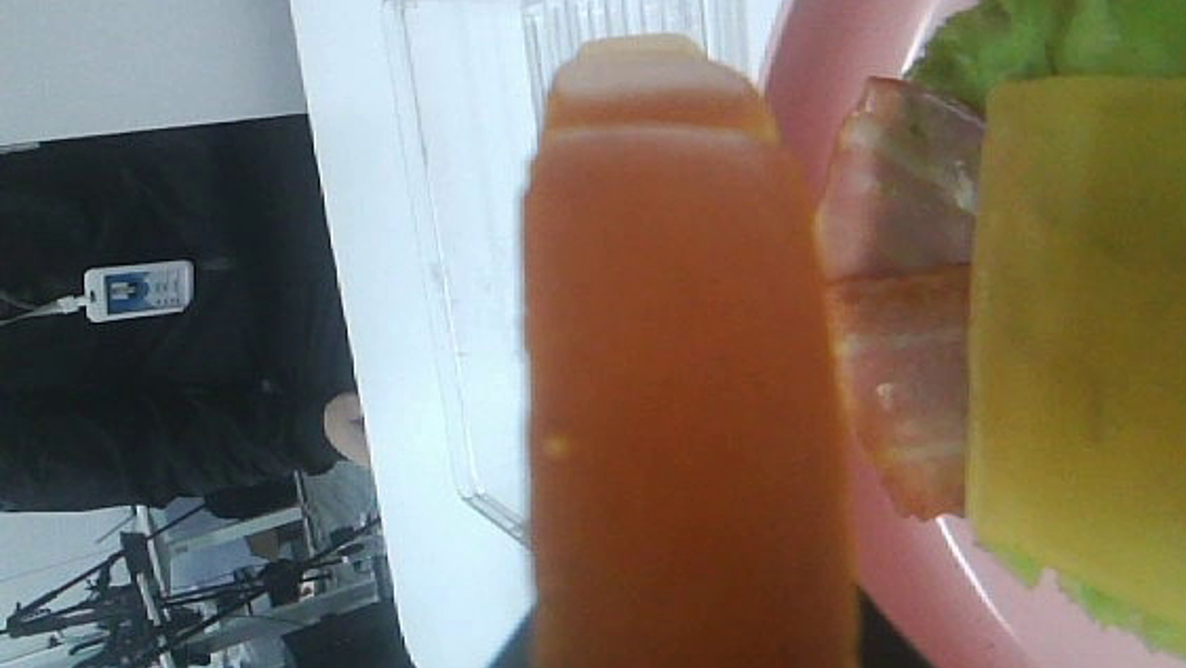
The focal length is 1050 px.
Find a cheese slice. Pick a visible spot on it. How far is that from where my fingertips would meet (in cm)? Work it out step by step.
Where the fingertips would meet: at (674, 619), depth ≈ 12.0 cm
Cheese slice: at (1159, 336), depth ≈ 15.0 cm
Forward = object depth - fingertip depth = 15.0 - 12.0 = 3.0 cm
Right of the fingertips ≈ 6.9 cm
Down from the fingertips ≈ -3.3 cm
Straight-line distance = √(forward² + right² + down²) = √(3.0² + 6.9² + (-3.3)²) = 8.2 cm
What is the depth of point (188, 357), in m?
1.20
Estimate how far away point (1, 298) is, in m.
1.08
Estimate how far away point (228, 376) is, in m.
1.22
